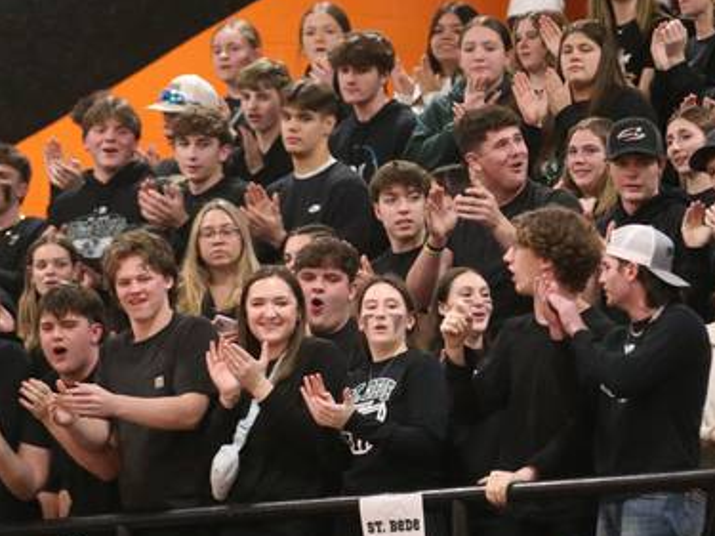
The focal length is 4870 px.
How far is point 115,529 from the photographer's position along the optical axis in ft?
46.6

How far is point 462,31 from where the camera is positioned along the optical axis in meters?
20.4

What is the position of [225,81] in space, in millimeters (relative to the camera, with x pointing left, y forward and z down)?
(562, 20821, -799)

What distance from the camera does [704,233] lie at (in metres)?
14.7

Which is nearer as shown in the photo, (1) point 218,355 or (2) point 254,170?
(1) point 218,355

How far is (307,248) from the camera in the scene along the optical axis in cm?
1464

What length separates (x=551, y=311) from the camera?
13.2m

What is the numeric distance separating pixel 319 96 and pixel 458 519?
4119mm

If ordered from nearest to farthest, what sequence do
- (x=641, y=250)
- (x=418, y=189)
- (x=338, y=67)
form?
(x=641, y=250)
(x=418, y=189)
(x=338, y=67)

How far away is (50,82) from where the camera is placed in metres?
23.3

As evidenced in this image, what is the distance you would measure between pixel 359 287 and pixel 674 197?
1084mm

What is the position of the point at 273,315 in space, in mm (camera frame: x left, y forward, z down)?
(239, 13906, 136)

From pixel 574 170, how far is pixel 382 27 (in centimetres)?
903

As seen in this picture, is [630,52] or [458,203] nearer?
[458,203]

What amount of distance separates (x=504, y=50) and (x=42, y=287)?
2.90m

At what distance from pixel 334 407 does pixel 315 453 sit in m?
0.55

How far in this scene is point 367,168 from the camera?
59.9 ft

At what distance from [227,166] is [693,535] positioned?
6443 millimetres

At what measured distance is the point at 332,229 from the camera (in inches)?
632

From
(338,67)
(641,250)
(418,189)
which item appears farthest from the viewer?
(338,67)

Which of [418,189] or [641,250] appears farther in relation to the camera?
[418,189]

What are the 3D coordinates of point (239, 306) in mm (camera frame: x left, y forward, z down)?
(349, 14366, 112)

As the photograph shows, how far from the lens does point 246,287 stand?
1414 cm
